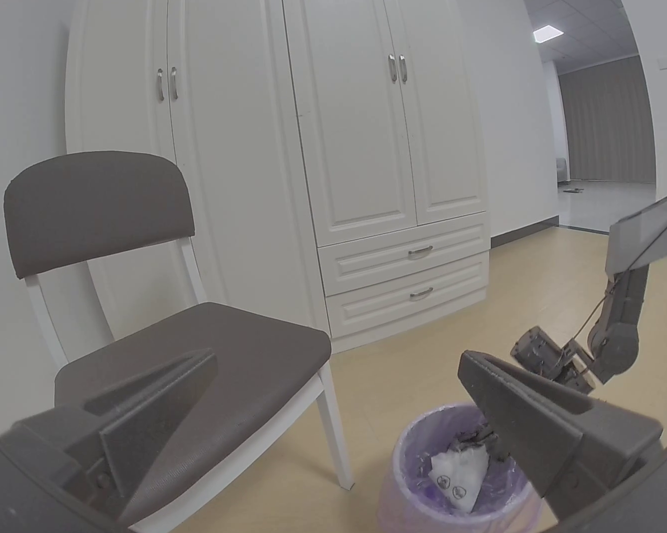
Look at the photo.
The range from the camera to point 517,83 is 153 centimeters.
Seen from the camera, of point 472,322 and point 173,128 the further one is point 472,322.
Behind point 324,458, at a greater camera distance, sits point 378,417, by 11 centimeters.
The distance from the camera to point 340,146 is 80 centimeters.
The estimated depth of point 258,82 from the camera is 67 centimeters.
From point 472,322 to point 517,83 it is 202 centimeters.
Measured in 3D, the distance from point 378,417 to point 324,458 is 20 centimeters.
